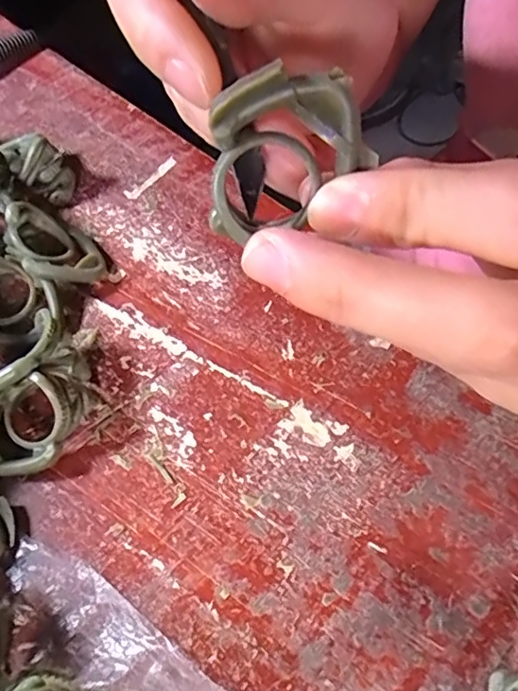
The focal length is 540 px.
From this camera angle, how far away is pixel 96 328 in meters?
0.198

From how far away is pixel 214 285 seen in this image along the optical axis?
0.207 m

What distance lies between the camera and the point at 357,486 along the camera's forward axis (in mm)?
168

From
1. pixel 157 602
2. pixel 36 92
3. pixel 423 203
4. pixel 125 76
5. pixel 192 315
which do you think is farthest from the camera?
pixel 125 76

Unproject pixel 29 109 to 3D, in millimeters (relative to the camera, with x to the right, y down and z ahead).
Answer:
(-111, -114, 259)

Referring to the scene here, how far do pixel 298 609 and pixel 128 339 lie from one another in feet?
0.349

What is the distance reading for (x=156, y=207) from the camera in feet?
0.742

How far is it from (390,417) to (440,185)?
9.7 centimetres

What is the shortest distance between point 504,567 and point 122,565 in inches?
4.38

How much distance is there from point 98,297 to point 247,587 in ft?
0.382

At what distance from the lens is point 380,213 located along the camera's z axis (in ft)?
0.345

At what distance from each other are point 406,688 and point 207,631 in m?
0.055

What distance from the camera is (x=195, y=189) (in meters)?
0.231

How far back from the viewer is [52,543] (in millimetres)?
161

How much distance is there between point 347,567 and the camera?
156mm

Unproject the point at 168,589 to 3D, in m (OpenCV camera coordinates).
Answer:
(-0.026, 0.070, 0.154)

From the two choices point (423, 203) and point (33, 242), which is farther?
point (33, 242)

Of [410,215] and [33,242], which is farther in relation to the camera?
[33,242]

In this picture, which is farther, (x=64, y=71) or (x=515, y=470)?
(x=64, y=71)

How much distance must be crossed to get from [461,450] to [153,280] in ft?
0.415

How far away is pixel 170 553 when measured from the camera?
0.522ft

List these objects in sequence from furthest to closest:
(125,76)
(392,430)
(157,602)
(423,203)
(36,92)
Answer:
(125,76), (36,92), (392,430), (157,602), (423,203)

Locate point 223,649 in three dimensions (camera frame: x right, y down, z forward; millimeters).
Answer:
(-10, 83, 147)
